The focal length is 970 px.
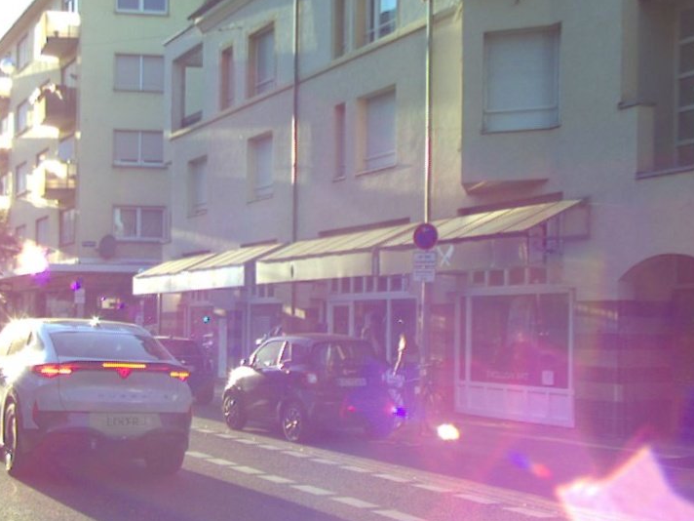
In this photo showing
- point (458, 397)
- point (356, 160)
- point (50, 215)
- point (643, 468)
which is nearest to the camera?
point (643, 468)

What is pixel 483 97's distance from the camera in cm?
1743

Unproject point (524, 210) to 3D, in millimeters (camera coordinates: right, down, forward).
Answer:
(2886, -803, 17322)

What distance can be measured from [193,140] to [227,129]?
7.45 ft

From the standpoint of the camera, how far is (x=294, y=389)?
14.1m

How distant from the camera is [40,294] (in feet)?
141

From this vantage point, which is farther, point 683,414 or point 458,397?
point 458,397

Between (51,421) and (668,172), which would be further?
(668,172)

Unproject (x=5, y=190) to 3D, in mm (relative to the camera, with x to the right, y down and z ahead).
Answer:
(-17896, -3657, 49134)

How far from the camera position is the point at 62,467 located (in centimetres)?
832

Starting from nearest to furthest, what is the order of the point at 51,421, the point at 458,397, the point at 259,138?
the point at 51,421 < the point at 458,397 < the point at 259,138

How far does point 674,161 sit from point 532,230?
2844 mm

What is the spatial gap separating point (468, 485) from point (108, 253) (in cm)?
2960

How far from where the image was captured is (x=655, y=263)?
15459 millimetres

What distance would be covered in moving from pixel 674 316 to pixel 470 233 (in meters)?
3.35

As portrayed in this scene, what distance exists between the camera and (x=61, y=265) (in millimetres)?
40187

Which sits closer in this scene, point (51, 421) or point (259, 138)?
point (51, 421)

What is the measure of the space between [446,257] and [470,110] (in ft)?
7.94

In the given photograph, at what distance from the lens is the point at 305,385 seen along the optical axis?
13.9 metres

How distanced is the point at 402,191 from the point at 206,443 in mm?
12053

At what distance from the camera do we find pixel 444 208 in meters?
19.1

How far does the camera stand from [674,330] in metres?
16.5

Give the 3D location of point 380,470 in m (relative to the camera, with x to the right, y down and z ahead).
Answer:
(0.38, 2.50, 12.10)
